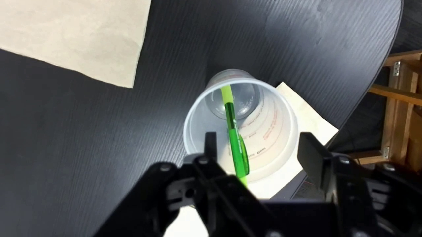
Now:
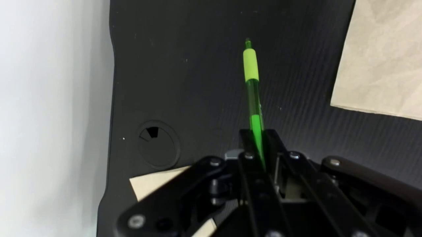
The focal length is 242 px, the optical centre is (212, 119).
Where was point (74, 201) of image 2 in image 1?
out of view
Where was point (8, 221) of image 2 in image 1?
out of view
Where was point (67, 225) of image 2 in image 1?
out of view
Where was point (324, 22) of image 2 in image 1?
out of view
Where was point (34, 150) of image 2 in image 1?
out of view
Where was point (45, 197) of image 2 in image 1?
out of view
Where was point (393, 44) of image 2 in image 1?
out of view
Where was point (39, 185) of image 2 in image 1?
out of view
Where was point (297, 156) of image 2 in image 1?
on the gripper
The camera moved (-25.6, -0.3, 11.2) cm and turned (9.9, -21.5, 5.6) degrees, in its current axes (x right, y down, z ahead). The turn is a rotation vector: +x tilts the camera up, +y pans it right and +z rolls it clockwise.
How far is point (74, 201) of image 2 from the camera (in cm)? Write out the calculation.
Same point in image 1: out of view, so can't triangulate
Depth ≈ 41.3 cm
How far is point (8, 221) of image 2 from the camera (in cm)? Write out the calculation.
Same point in image 1: out of view, so can't triangulate
Depth ≈ 32.0 cm
